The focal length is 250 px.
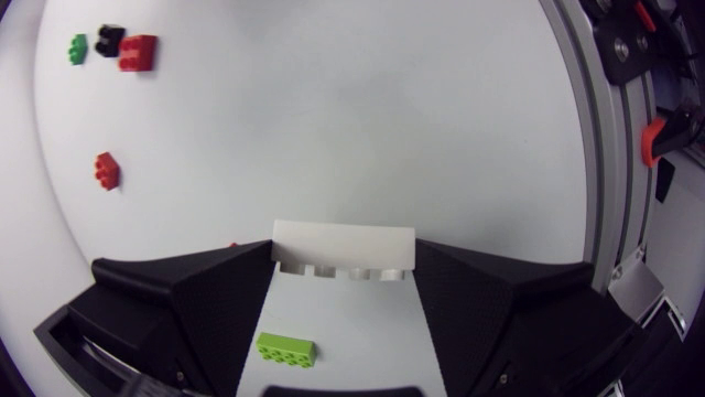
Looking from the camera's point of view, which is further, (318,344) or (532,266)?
(318,344)

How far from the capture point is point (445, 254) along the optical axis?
8.1 cm

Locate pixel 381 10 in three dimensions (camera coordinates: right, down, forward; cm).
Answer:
(2.3, -9.7, 11.9)

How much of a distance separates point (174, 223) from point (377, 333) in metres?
0.23

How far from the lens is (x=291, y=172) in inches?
6.46

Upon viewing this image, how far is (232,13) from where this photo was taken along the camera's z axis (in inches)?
5.13

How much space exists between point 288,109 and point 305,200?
61 mm

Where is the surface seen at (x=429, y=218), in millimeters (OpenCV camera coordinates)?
(59, 26, 159)

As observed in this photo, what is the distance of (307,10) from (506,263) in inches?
6.25

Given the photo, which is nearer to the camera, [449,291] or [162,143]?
[449,291]

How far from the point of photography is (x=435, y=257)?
0.291ft

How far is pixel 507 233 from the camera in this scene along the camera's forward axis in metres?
0.15

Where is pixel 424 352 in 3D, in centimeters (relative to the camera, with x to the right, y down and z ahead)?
(9.0, 18.6, 21.2)

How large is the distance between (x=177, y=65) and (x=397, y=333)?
0.994 ft

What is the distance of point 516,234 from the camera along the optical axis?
5.98 inches

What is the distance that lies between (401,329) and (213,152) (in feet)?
0.74

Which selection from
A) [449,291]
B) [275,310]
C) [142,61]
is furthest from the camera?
[275,310]

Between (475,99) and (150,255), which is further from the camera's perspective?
(150,255)

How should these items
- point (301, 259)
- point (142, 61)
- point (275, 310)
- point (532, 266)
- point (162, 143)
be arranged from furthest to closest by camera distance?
point (275, 310), point (162, 143), point (142, 61), point (301, 259), point (532, 266)

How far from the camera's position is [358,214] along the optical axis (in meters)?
0.17

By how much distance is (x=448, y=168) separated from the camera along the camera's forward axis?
0.477 ft

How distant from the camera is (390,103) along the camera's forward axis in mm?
138

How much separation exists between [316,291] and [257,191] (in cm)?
9.9
